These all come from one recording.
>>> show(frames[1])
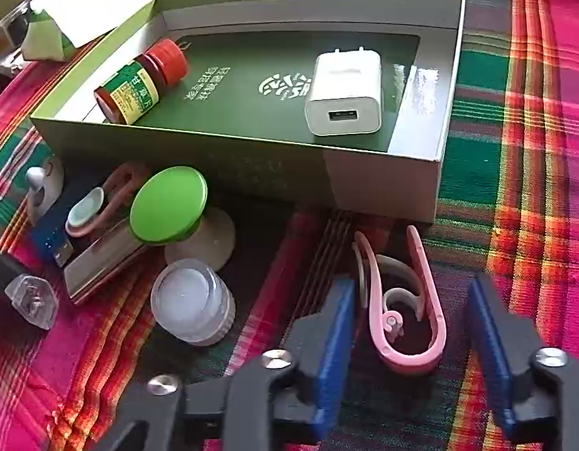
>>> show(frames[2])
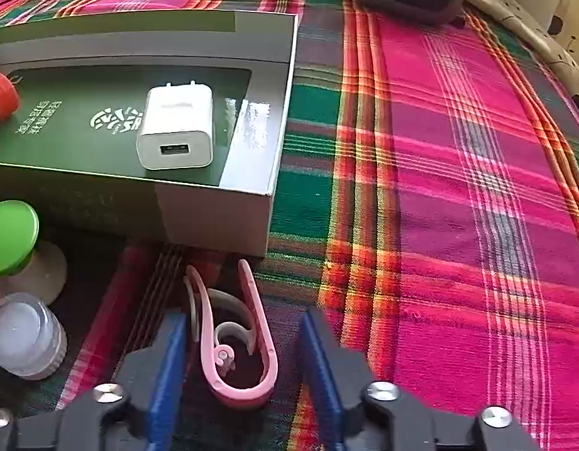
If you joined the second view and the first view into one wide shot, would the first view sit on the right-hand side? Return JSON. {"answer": "no"}
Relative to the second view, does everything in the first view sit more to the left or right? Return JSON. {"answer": "right"}
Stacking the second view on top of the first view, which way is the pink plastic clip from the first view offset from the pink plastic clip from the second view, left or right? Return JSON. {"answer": "right"}
